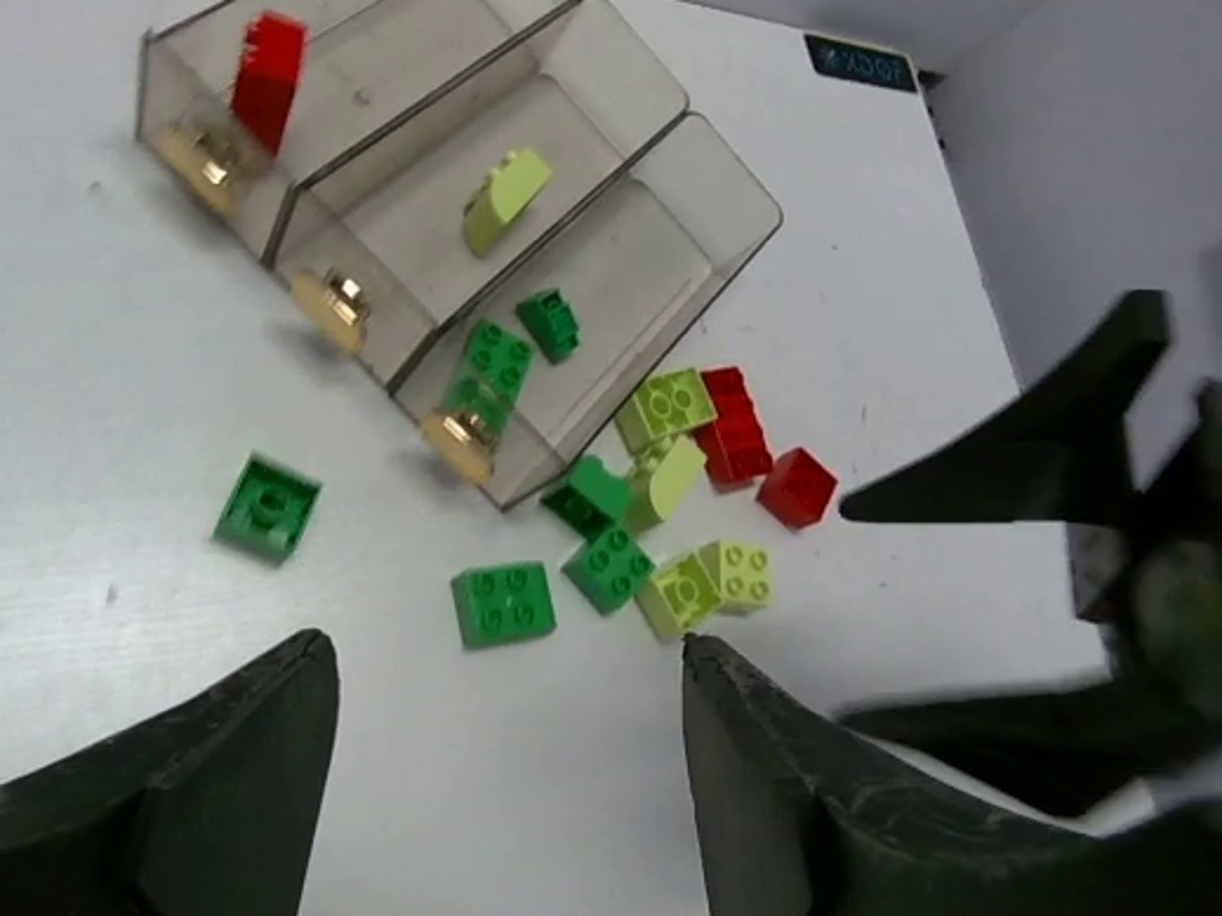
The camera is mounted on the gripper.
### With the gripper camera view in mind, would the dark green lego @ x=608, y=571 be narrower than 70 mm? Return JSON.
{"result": true}

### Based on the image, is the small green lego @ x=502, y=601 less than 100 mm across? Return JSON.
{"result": true}

